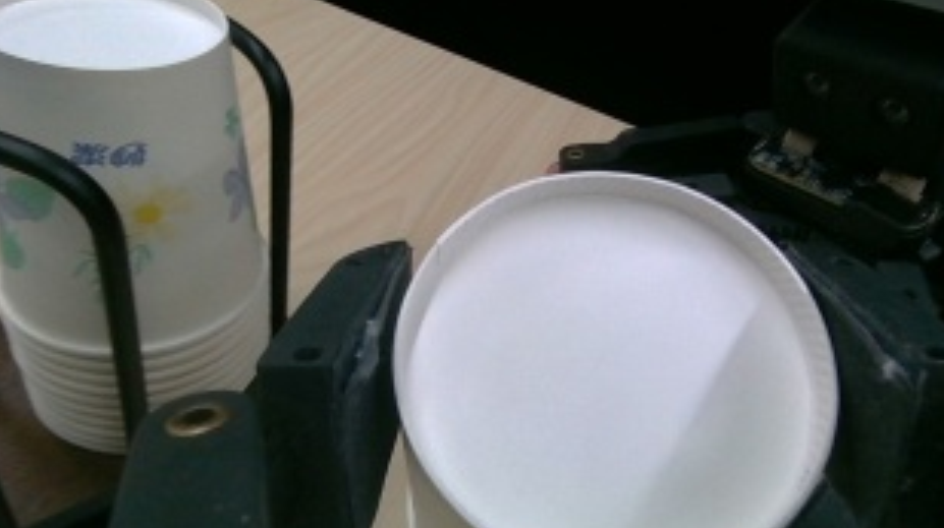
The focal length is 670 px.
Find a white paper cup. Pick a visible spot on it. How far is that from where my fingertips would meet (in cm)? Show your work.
Where the fingertips would meet: pixel (585, 291), depth ~ 11.4 cm
White paper cup: pixel (615, 379), depth ~ 8.1 cm
Forward = object depth - fingertip depth = 8.1 - 11.4 = -3.3 cm
Right of the fingertips ~ 0.1 cm
Down from the fingertips ~ 0.9 cm
Distance = sqrt(forward**2 + right**2 + down**2) = sqrt((-3.3)**2 + 0.1**2 + 0.9**2) = 3.4 cm
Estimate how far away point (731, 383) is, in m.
0.08
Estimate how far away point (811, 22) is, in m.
0.16
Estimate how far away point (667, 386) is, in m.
0.08
